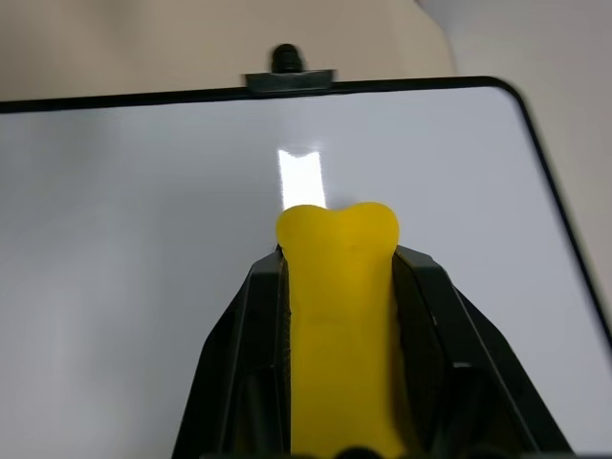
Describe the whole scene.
A yellow object with a rounded, two-lobed end sits between two black gripper fingers in front of a smooth white surface. The surface has a thin black border with a rounded corner, and a black clip-like piece is attached at its top edge. Beyond the border is a blurry beige and grey background, and a bright reflection shines on the white surface.

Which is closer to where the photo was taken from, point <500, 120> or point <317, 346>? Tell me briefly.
I'd say point <317, 346>.

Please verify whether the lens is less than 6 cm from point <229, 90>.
no

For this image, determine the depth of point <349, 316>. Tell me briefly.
That's 8.8 cm.

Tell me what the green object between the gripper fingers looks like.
The object between the fingers is yellow, not green, and has a rounded, two-lobed end.

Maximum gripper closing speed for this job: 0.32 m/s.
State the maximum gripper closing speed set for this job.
0.32 m/s

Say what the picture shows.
A black gripper holds a yellow object with a bumpy, rounded end over a white surface with a black edge.

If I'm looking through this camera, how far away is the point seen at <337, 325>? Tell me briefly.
8.7 cm, roughly.

